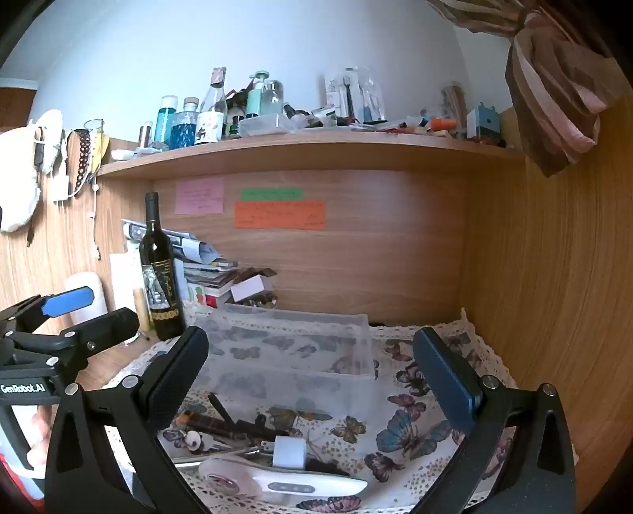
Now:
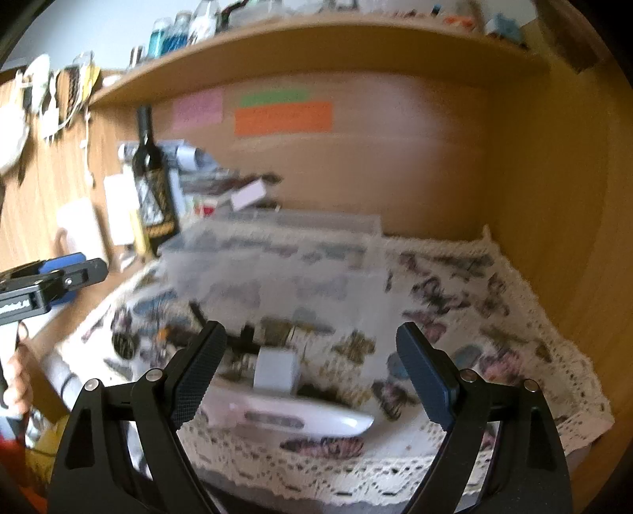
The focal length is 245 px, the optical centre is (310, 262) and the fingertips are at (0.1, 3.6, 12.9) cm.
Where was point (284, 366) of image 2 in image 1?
[297, 448]
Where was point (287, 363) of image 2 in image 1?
[299, 446]
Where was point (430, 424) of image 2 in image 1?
[411, 482]
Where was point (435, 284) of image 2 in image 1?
[417, 368]
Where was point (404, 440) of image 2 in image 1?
[391, 495]
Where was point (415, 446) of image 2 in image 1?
[400, 499]
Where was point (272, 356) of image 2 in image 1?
[286, 441]
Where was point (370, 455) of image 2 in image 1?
[366, 508]
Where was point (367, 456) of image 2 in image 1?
[364, 508]
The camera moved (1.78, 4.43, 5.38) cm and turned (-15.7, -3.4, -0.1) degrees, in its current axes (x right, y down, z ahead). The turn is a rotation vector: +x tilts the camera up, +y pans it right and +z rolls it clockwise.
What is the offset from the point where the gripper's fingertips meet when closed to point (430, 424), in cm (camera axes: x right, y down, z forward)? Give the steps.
Match in image 1: (411, 482)
Lens distortion: too large to triangulate
Estimated depth ≈ 13.2 cm
Right of the camera ≈ 8.6 cm
Down from the camera ≈ 11.7 cm
Offset = (right, down, depth) - fingertips = (8.6, 11.7, 13.2) - (0.1, 3.6, 12.9) = (8.5, 8.1, 0.3) cm
If I closed now, would that point be between the fingertips? no
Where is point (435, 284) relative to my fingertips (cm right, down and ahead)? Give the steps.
Match in image 1: (417, 368)
Lens distortion: too large to triangulate
Estimated depth ≈ 31.1 cm
Right of the camera ≈ 17.6 cm
Down from the camera ≈ 3.1 cm
Offset = (right, down, depth) - fingertips = (17.6, 3.1, 31.1) - (0.1, 3.6, 12.9) = (17.5, -0.5, 18.2) cm
If I closed now, would that point be between the fingertips? no
